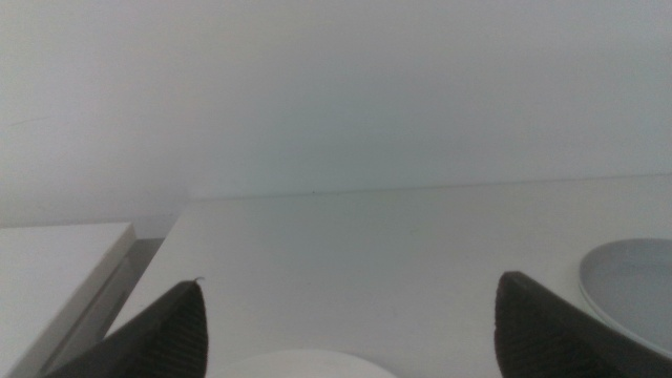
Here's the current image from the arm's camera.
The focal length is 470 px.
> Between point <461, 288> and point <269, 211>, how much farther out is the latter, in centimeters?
17.7 centimetres
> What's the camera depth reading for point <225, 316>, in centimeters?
42.7 centimetres
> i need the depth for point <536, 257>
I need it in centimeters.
48.5 centimetres
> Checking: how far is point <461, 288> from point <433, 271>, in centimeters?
3.6 centimetres
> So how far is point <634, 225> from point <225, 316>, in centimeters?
45.1 centimetres
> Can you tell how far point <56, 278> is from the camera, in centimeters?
50.3 centimetres
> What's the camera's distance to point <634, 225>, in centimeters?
53.3 centimetres
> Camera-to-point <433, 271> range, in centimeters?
47.3 centimetres
